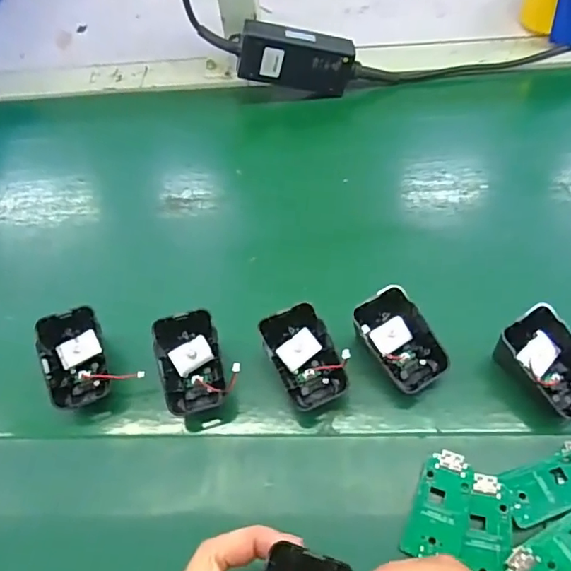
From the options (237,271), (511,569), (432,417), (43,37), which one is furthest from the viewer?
(237,271)

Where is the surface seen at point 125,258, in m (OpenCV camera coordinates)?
(-0.320, -0.053, 1.065)

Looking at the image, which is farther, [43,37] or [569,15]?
[43,37]

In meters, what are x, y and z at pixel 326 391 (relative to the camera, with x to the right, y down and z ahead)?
(0.029, 0.074, 0.372)

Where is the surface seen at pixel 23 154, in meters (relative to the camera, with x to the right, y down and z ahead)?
(-0.426, -0.213, 0.867)

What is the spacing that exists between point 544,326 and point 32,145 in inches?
32.37

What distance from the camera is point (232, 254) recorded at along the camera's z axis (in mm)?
1050

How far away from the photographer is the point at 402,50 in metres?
0.61

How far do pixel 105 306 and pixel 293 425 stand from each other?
77.7cm

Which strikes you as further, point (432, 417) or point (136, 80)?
point (136, 80)

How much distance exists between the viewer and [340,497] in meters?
0.33

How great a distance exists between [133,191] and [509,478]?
0.91m

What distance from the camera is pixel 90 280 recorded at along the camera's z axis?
1.03 metres

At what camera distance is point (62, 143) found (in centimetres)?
92.4

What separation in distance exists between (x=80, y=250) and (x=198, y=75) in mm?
521

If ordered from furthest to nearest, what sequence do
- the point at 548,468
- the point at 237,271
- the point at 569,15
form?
the point at 237,271, the point at 569,15, the point at 548,468

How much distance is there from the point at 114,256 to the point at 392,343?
0.81 meters

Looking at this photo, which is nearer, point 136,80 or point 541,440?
point 541,440

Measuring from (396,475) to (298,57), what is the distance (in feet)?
1.35

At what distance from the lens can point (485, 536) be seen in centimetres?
30.5

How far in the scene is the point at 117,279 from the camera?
41.82 inches

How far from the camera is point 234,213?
1.03 metres

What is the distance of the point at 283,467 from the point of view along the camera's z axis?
33.9 cm
